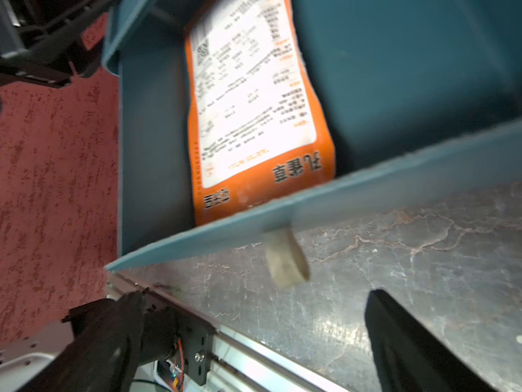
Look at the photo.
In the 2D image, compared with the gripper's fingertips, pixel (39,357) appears lower.
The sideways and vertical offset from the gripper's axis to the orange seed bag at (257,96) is 0.003 metres right and 0.051 metres up.
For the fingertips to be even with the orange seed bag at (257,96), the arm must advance 0.096 metres.
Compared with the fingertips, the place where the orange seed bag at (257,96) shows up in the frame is higher.
